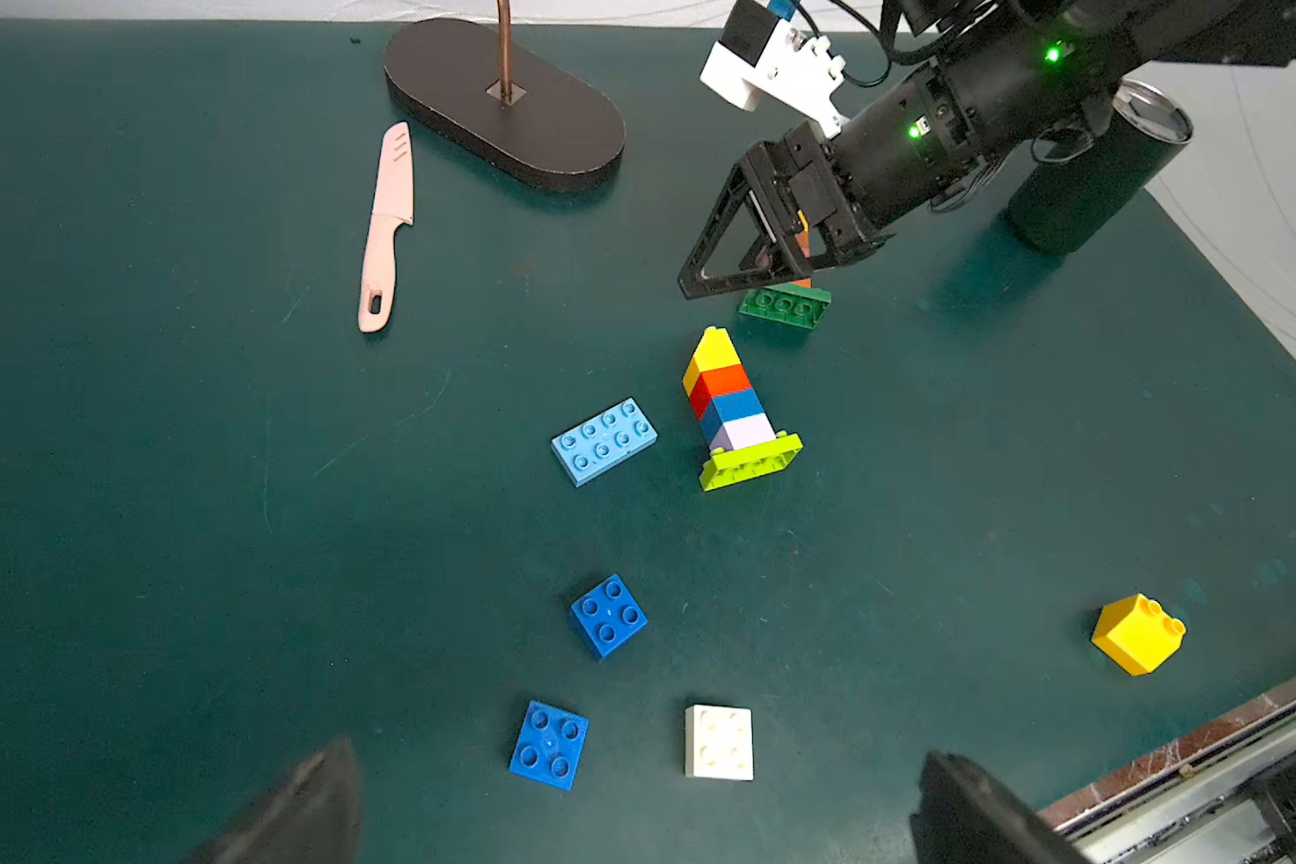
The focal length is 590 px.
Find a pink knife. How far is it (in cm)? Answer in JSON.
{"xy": [393, 201], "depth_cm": 44.3}
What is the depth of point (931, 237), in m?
0.54
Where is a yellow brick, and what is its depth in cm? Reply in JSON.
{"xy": [1138, 633], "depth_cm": 37.2}
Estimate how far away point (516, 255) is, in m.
0.45
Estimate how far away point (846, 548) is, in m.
0.39
